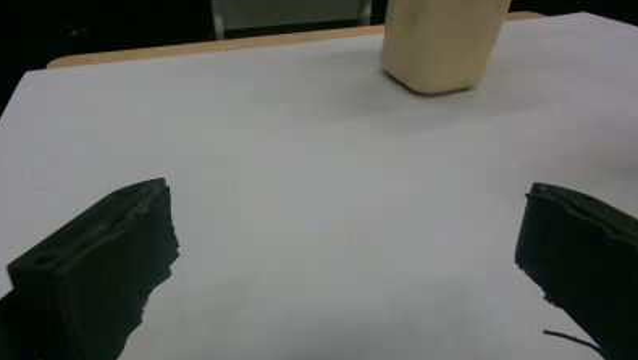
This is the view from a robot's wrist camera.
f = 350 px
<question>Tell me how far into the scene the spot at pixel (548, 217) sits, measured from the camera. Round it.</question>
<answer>Approximately 0.08 m</answer>
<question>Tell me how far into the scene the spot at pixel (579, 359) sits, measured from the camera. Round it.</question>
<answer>Approximately 0.15 m</answer>
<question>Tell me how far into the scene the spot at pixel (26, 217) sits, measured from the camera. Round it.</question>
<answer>Approximately 0.20 m</answer>
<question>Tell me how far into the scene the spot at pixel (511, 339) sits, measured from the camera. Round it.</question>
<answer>Approximately 0.15 m</answer>
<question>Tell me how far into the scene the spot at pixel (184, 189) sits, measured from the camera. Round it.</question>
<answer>Approximately 0.22 m</answer>
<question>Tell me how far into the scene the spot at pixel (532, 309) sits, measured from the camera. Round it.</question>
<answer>Approximately 0.17 m</answer>
